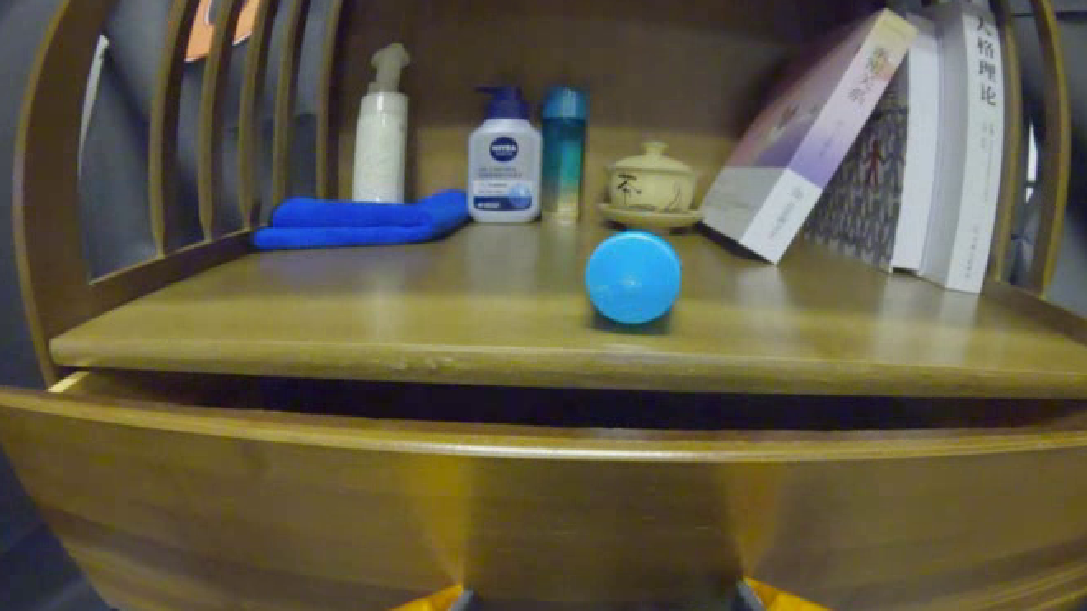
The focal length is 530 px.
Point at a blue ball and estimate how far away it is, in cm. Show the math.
Position in the image: (633, 277)
Edges: (585, 279), (681, 279)
Apparent span = 681 - 585 = 96 px
Physical span ≈ 3.0 cm
Depth = focal length · physical span / apparent span = 530 · 3.0 / 96 = 16.6 cm
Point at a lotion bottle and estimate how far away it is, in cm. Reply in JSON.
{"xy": [504, 160], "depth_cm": 38.4}
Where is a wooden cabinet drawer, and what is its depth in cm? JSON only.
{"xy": [590, 526], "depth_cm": 12.7}
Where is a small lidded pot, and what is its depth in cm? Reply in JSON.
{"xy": [651, 185], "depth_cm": 37.2}
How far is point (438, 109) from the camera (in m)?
0.40
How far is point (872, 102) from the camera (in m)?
0.26
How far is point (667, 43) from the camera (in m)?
0.38
